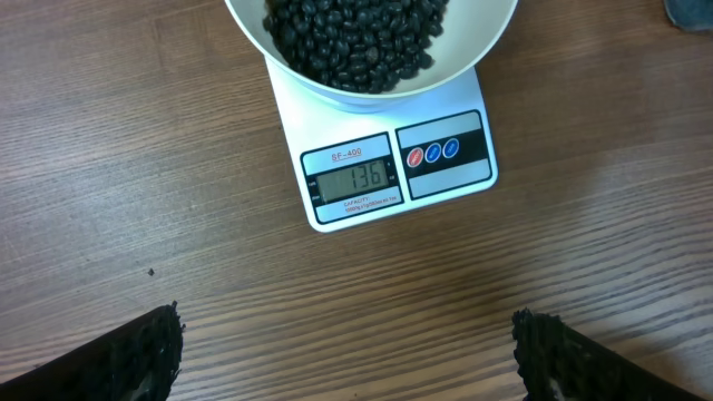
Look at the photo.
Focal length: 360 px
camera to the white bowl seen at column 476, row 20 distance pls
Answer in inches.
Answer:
Approximately 9 inches.
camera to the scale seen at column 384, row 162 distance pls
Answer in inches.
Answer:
Approximately 11 inches.
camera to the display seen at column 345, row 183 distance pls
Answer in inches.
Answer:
Approximately 11 inches.
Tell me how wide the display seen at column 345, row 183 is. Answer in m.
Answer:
roughly 0.02 meters
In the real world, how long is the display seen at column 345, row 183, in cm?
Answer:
Probably 5 centimeters.
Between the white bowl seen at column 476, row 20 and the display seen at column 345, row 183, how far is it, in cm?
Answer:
approx 14 centimeters
